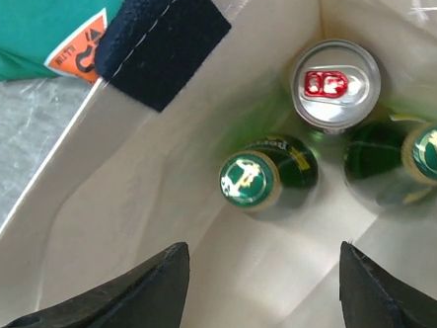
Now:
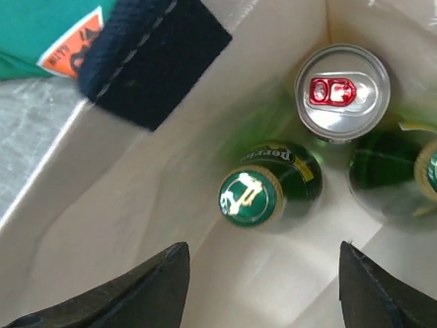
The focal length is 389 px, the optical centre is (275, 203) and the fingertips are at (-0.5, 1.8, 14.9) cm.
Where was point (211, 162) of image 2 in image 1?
[213, 153]
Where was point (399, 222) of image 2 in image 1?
[392, 213]
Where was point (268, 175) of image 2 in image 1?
[266, 159]
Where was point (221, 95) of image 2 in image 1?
[222, 83]
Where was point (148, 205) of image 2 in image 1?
[152, 190]
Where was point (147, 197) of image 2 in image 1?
[152, 181]
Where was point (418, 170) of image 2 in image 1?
[405, 153]
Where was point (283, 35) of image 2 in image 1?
[278, 28]
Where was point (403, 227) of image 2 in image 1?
[397, 218]
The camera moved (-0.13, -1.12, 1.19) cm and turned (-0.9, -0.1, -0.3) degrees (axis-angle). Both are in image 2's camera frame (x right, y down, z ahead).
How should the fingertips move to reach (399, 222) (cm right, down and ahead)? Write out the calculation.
Same point in image 1: (392, 213)
Lens distortion: small
Without the rotation = (392, 213) rotated by (0.9, 0.1, 0.3) degrees = (393, 208)
Parallax in y = 208 - 222 = -14 px
Pixels from centre = 208 - 203 = 5 px
Depth = (focal length * move down - pixels from centre * move ahead) / parallax = (389 * (-1.12) - 5 * 1.19) / (-14) = (-435.68 - 5.95) / (-14) = -441.63 / (-14) = 31.5 cm
Right of the camera = (x - centre x) * depth / focal length = (399 - 275) * 31.5 / 389 = 10.0 cm
Down from the camera = (y - centre y) * depth / focal length = (222 - 203) * 31.5 / 389 = 1.5 cm
From the fingertips = (right, down, depth) - fingertips = (10.0, 1.5, 31.5) - (-0.5, 1.8, 14.9) = (10.5, -0.3, 16.6) cm
Between the fingers? no
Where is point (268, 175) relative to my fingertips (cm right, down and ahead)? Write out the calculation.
Same point in image 1: (266, 159)
Lens distortion: small
Without the rotation = (266, 159) rotated by (0.9, 0.1, 0.3) degrees = (267, 153)
Parallax in y = 153 - 175 = -22 px
Pixels from centre = 153 - 203 = -50 px
Depth = (focal length * move down - pixels from centre * move ahead) / parallax = (389 * (-1.12) - (-50) * 1.19) / (-22) = (-435.68 - (-59.5)) / (-22) = -376.18 / (-22) = 17.1 cm
Right of the camera = (x - centre x) * depth / focal length = (268 - 275) * 17.1 / 389 = -0.3 cm
Down from the camera = (y - centre y) * depth / focal length = (175 - 203) * 17.1 / 389 = -1.2 cm
From the fingertips = (right, down, depth) - fingertips = (-0.3, -1.2, 17.1) - (-0.5, 1.8, 14.9) = (0.2, -3.0, 2.2) cm
Between the fingers? no
